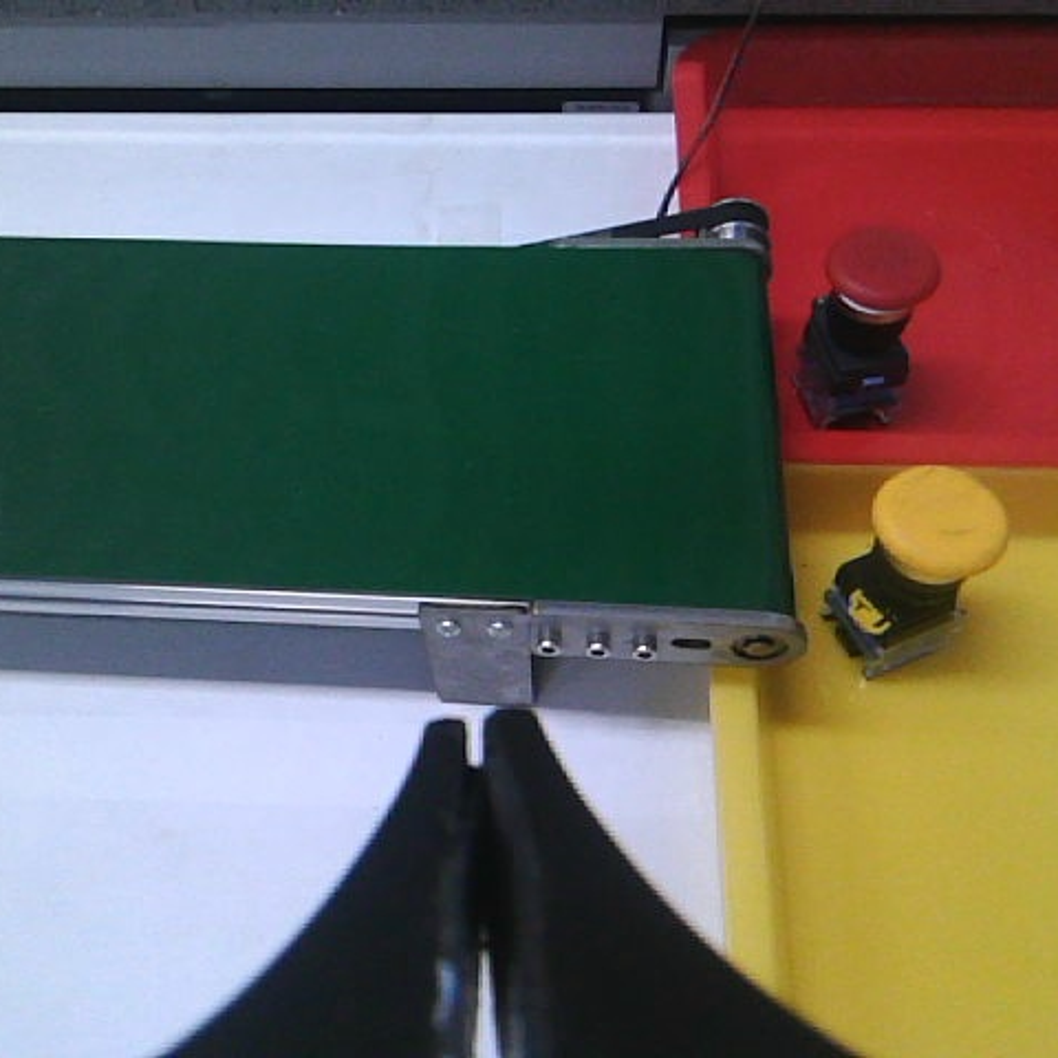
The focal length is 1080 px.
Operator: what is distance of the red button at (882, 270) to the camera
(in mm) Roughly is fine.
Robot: Roughly 376 millimeters
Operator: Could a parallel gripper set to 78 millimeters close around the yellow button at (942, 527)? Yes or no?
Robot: Yes
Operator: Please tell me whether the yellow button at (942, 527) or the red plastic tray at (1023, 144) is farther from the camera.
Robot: The red plastic tray
